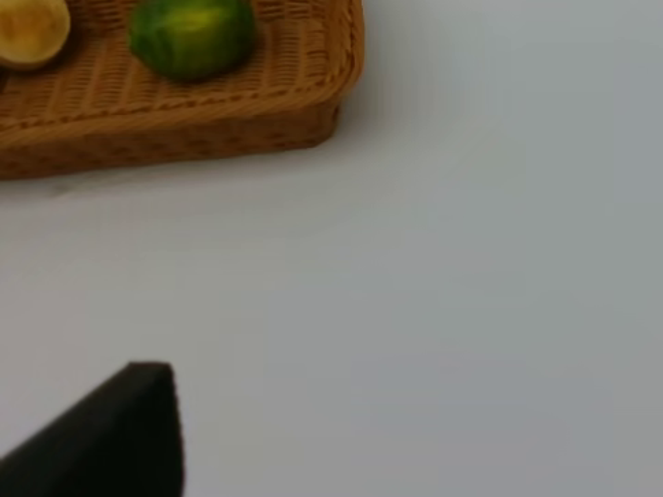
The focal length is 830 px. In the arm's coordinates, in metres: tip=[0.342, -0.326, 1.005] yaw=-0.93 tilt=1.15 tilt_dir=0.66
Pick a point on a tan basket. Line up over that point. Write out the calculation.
Tan basket: at (274, 112)
Spot straight below the gripper: below the image
Offset right in the image ≈ -0.096 m
Offset up in the image ≈ 0.301 m
Image right, in the arm's axes = (cos(yaw), sin(yaw)) = (cos(-0.93), sin(-0.93)) = (0.598, -0.802)
Image up, in the arm's axes = (-sin(yaw), cos(yaw)) = (0.802, 0.598)
Move = offset right × image right + offset up × image up = -0.096 × (0.598, -0.802) + 0.301 × (0.802, 0.598) = (0.184, 0.257) m
Goal = tip + move = (0.342, -0.326) + (0.184, 0.257) = (0.526, -0.069) m
Distance to move = √(0.184² + 0.257²) = 0.316 m
Lined up to begin with (within 0.02 m)? 0.316 ≥ 0.02, so no
